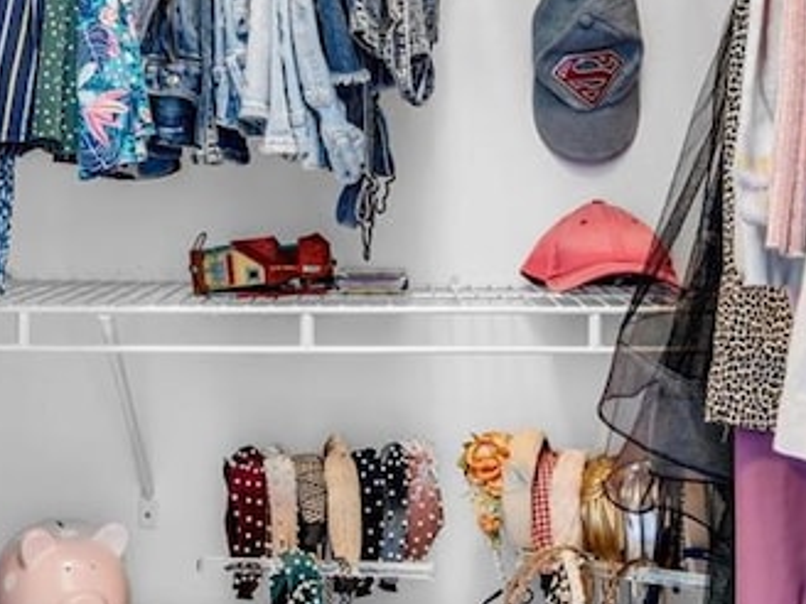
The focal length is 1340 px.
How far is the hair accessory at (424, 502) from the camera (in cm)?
193.3
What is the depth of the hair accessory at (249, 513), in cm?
193.9
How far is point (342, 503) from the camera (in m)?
1.914
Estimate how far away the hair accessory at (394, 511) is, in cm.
192.0
